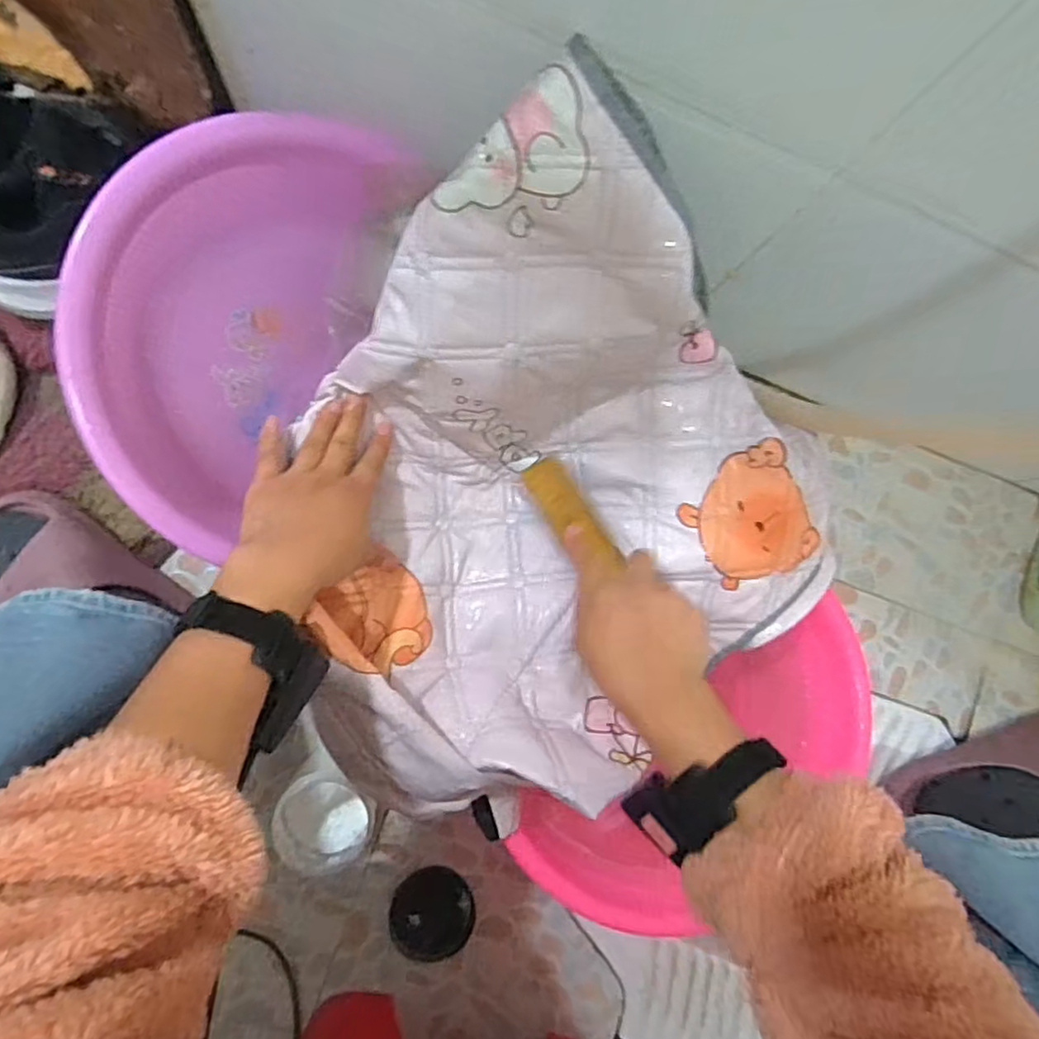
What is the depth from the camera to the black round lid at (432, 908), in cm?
63.6
